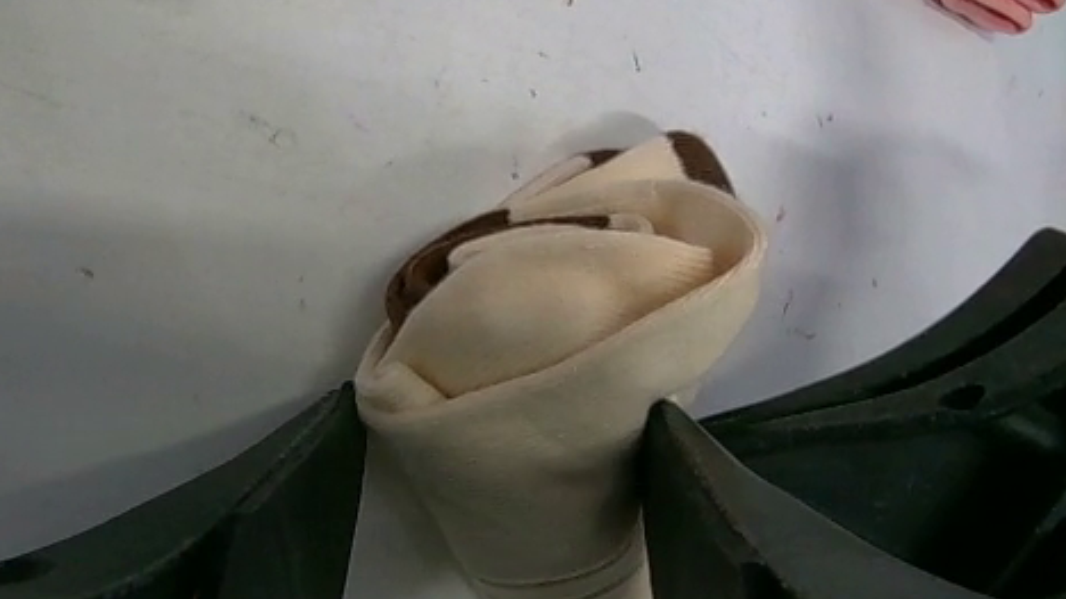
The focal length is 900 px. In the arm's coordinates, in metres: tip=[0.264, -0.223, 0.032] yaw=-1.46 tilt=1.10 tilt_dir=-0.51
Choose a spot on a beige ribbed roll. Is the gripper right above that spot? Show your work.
Beige ribbed roll: at (563, 372)
Spot straight below the gripper: (501, 414)
Gap right in the image: about -0.006 m (as if seen from straight overhead; perspective puts the point's pixel right of the landing spot)
Gap up in the image: about 0.010 m
Image right, in the arm's axes = (cos(yaw), sin(yaw)) = (cos(-1.46), sin(-1.46)) = (0.111, -0.994)
Image up, in the arm's axes = (-sin(yaw), cos(yaw)) = (0.994, 0.111)
Move = gap right * image right + gap up * image up = -0.006 * (0.111, -0.994) + 0.010 * (0.994, 0.111) = (0.009, 0.007) m
Goal = tip + move = (0.264, -0.223) + (0.009, 0.007) = (0.273, -0.216) m
Length of the move = sqrt(0.009^2 + 0.007^2) = 0.011 m
Lined up (within 0.02 m)? 0.011 < 0.02, so yes
